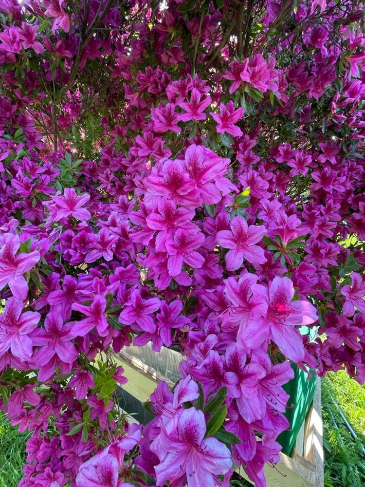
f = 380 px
How far is the azalea blossom located at (242,243) to the green leaf located at (216,421)?
A: 13 cm B: 40 cm C: 23 cm
C: 23 cm
Before I do anything, I need to know how wide the azalea blossom located at (242,243) is.
A: 2 cm B: 3 cm C: 6 cm
C: 6 cm
